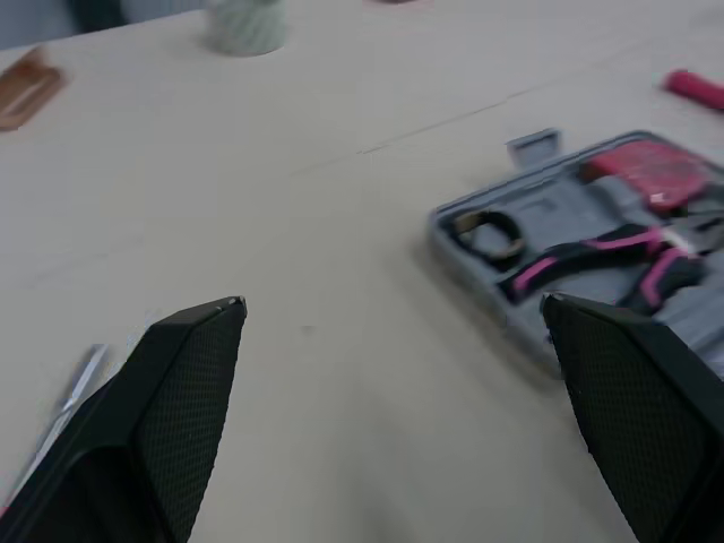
> How far back from the surface at 422,515 is the surface at 468,128 along the optical axis? Use meters. Tell me briefly.
Something like 0.188 m.
> need distance the surface at 422,515 to the surface at 422,338
Use meters. Answer in a sentence.
My estimate is 0.079 m.
> For this image, determine the depth of the surface at 630,232. Use meters. Answer in a sentence.
It's 0.240 m away.
> Need the farther of the surface at 653,141 and the surface at 227,358 from the camera. Answer in a sentence.
The surface at 653,141 is further.
> Tell me the distance from the camera to the surface at 312,178. Use meters. Answer in a sentence.
It's roughly 0.316 m from the lens.
> Not the pixel distance, the real one: how far is the surface at 630,232 from the surface at 468,128? Use meters. Tell me briefly.
0.159 m or so.
> Does the surface at 422,338 fall at a range of less than 0.095 m from the camera?
no
> How far apart are the surface at 227,358 and the surface at 653,141 in real space, point to point? Use meters. Tell me briefly.
About 0.321 m apart.
